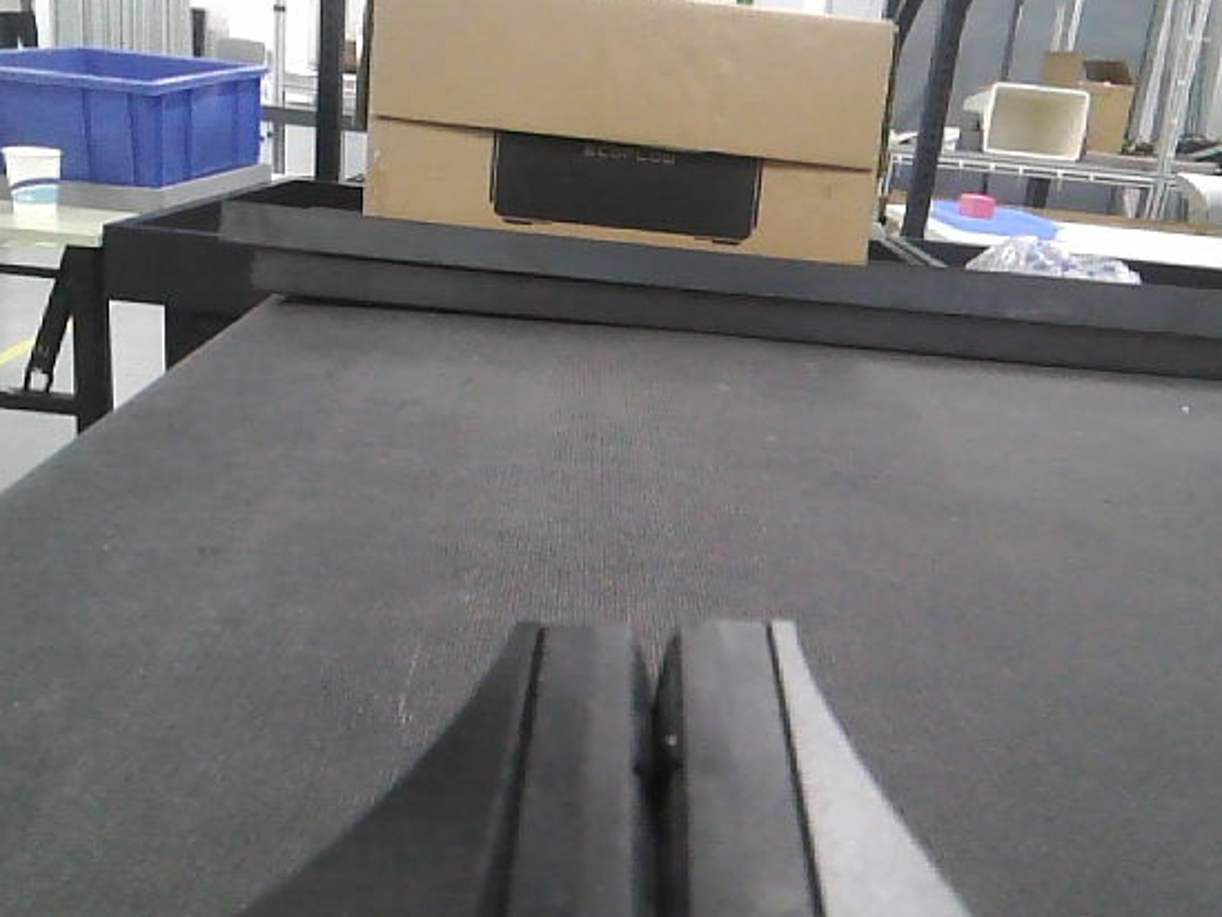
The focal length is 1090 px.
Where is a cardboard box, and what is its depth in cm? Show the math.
Location: (626, 110)
Edges: (362, 88), (880, 144)
Size in pixels = sqrt((880 - 362)**2 + (144 - 88)**2) = 521 px
Physical size ~ 46.2 cm
Depth = focal length * physical size / size in pixels = 1090 * 46.2 / 521 = 96.7 cm
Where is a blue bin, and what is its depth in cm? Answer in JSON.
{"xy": [103, 114], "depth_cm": 148.6}
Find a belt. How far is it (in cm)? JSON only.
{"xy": [838, 499], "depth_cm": 65.0}
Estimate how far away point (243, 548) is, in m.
0.522
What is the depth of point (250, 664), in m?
0.430
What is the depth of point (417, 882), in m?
0.076
